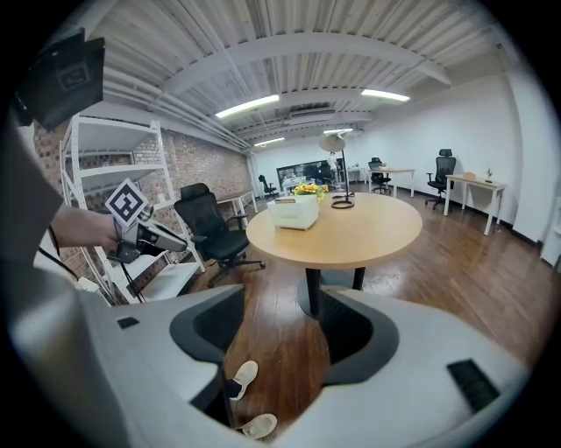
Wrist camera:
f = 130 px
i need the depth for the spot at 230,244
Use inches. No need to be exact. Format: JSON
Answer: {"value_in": 48}
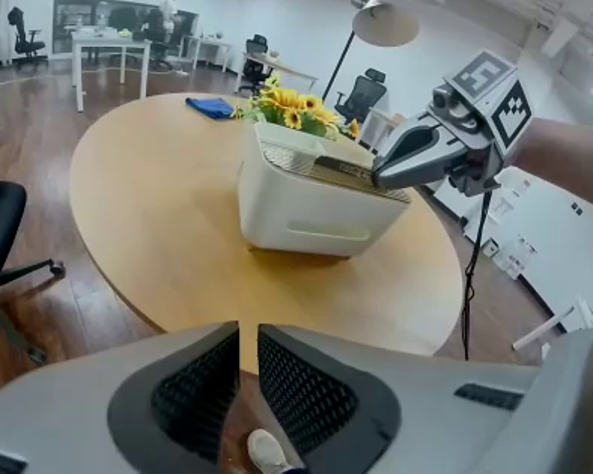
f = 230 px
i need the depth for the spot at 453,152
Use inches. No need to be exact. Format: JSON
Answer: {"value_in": 8}
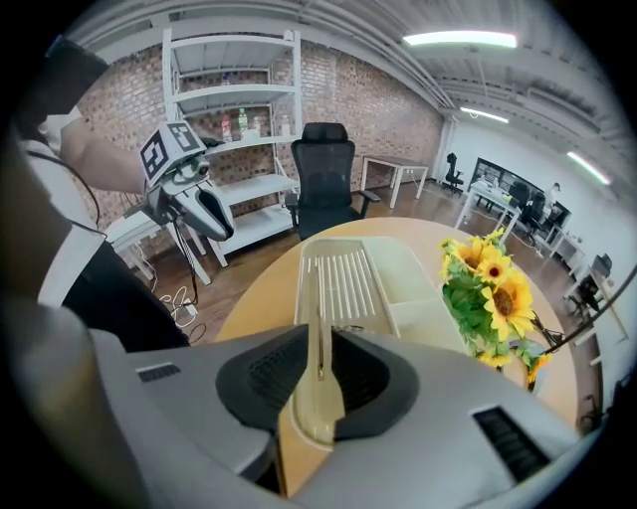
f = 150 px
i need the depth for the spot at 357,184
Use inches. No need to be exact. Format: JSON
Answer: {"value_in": 106}
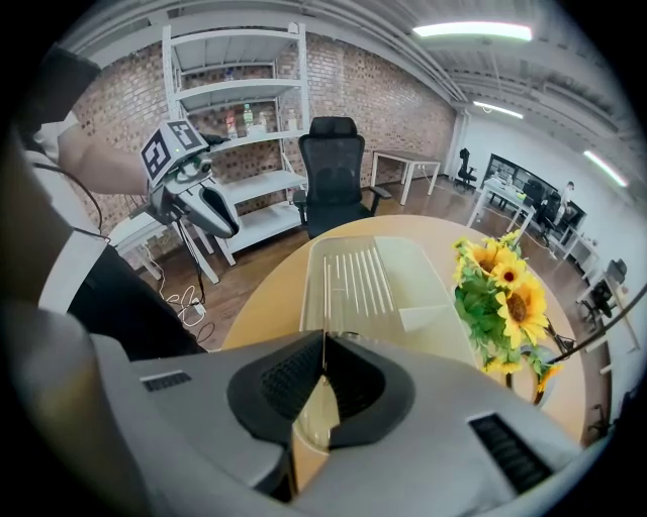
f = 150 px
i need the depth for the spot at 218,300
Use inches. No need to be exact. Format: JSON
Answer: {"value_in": 43}
